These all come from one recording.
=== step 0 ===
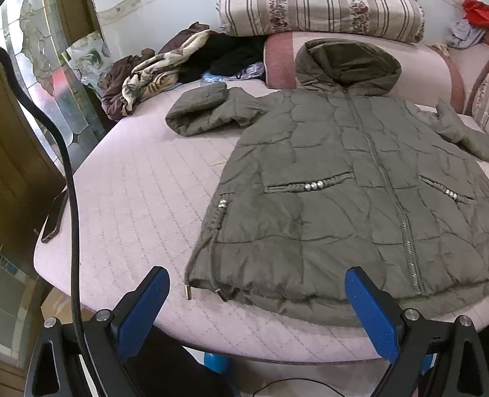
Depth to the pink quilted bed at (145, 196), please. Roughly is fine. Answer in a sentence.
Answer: The depth is 39 cm.
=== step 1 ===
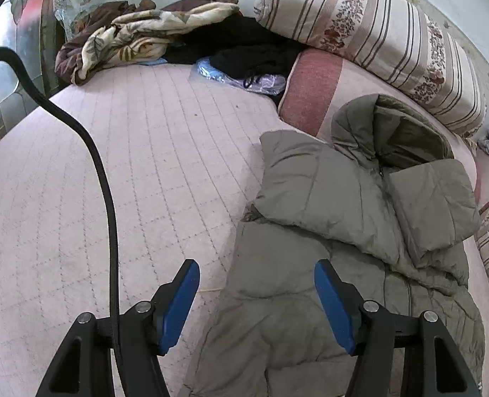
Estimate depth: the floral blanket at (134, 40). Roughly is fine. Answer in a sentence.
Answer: That's 40 cm.
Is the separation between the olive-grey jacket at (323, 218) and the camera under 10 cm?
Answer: No.
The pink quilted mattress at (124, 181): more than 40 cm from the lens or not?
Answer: No.
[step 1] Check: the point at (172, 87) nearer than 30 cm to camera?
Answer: No.
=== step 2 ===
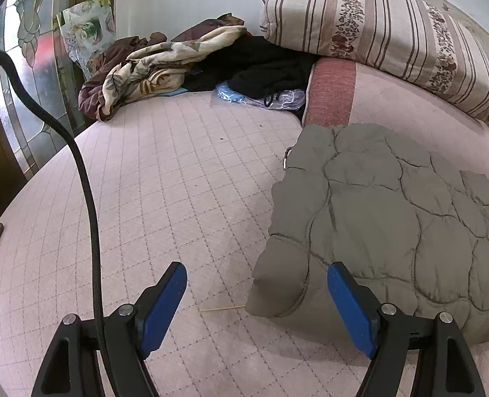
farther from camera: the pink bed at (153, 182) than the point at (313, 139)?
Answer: Yes.
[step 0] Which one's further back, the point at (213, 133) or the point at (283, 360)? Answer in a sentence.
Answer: The point at (213, 133) is further.
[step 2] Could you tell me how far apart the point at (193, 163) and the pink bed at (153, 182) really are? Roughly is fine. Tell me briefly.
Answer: About 7 cm apart.
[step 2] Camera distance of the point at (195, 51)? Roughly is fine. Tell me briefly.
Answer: 47 cm from the camera.
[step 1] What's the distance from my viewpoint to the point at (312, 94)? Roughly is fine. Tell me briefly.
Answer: About 46 cm.
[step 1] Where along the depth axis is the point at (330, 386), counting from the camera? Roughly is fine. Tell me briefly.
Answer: Depth: 13 cm.
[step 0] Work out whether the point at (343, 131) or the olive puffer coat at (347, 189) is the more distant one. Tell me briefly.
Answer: The point at (343, 131), by depth.
